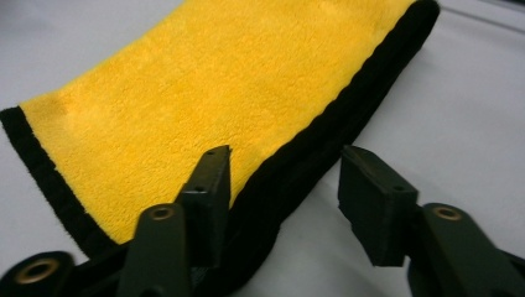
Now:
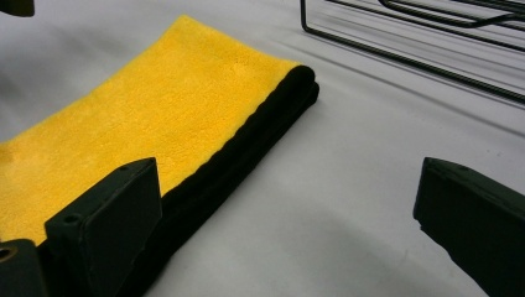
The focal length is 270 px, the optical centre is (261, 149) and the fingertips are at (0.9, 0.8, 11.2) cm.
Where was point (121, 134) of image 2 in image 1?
[197, 82]
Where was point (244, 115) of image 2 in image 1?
[354, 60]
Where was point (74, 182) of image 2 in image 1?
[152, 137]
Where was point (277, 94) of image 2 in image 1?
[396, 35]
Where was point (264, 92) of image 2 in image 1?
[370, 33]
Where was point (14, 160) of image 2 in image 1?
[69, 112]
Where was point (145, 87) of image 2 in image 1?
[213, 28]
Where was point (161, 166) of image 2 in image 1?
[258, 119]
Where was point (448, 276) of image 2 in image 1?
out of view
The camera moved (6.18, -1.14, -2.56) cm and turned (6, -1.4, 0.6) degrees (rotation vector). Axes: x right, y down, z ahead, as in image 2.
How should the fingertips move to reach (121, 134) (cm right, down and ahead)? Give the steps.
Same point in image 1: (197, 82)
Lens distortion: small
Corrected for the turn = (197, 82) rotated by (-6, 1.4, -0.6) degrees = (205, 112)
Shift in x = 205 - 121 = 84 px
Pixels from centre = 205 - 261 = -56 px
Depth = (focal length * move right - pixels from centre * move ahead) / shift = (270 * 6.18 - (-56) * (-2.56)) / 84 = (1668.6 - 143.36) / 84 = 1525.24 / 84 = 18.2 cm
Right of the camera = (x - centre x) * depth / focal length = (121 - 261) * 18.2 / 270 = -9.4 cm
Down from the camera = (y - centre y) * depth / focal length = (134 - 149) * 18.2 / 270 = -1.0 cm
From the fingertips = (right, down, depth) - fingertips = (-9.4, -1.0, 18.2) - (0.9, 0.8, 11.2) = (-10.3, -1.8, 7.0) cm
Would the fingertips close on that exact spot? no
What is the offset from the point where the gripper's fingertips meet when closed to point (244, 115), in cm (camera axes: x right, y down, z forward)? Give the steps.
Same point in image 1: (354, 60)
Lens distortion: small
Corrected for the turn = (354, 60) rotated by (-6, 1.4, -0.6) degrees = (358, 89)
Shift in x = 358 - 244 = 114 px
Pixels from centre = 358 - 261 = 97 px
Depth = (focal length * move right - pixels from centre * move ahead) / shift = (270 * 6.18 - 97 * (-2.56)) / 114 = (1668.6 - (-248.32)) / 114 = 1916.92 / 114 = 16.8 cm
Right of the camera = (x - centre x) * depth / focal length = (244 - 261) * 16.8 / 270 = -1.1 cm
Down from the camera = (y - centre y) * depth / focal length = (115 - 149) * 16.8 / 270 = -2.1 cm
From the fingertips = (right, down, depth) - fingertips = (-1.1, -2.1, 16.8) - (0.9, 0.8, 11.2) = (-2.0, -2.9, 5.6) cm
Would the fingertips close on that exact spot? no
